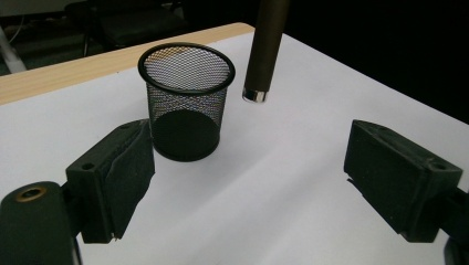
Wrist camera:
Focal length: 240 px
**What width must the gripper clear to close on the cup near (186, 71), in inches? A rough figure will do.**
3 in

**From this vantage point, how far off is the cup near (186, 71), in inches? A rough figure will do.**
11 in

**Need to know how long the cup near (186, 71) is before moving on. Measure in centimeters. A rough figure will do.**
13 cm

